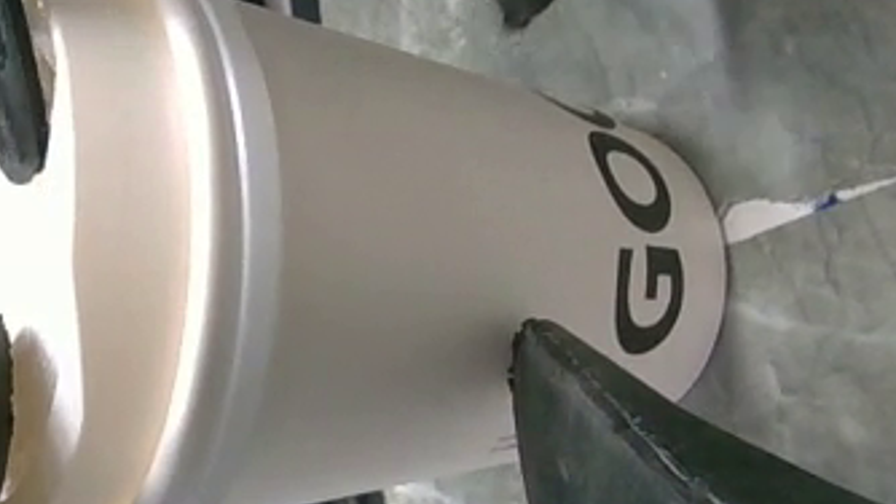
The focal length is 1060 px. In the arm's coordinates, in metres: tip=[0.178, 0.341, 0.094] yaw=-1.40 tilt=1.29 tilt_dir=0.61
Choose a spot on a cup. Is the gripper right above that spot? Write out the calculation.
Cup: pixel (280, 245)
Where the gripper would land: (266, 341)
Gap right in the image ≈ 0.023 m
Gap up in the image ≈ 0.010 m
Image right, in the arm's axes = (cos(yaw), sin(yaw)) = (cos(-1.40), sin(-1.40)) = (0.170, -0.985)
Image up, in the arm's axes = (-sin(yaw), cos(yaw)) = (0.985, 0.170)
Move = gap right · image right + gap up · image up = 0.023 · (0.170, -0.985) + 0.010 · (0.985, 0.170) = (0.014, -0.021) m
Goal = tip + move = (0.178, 0.341) + (0.014, -0.021) = (0.192, 0.320) m
Length of the move = √(0.014² + (-0.021)²) = 0.025 m
Lined up (within 0.02 m)? 0.025 ≥ 0.02, so no
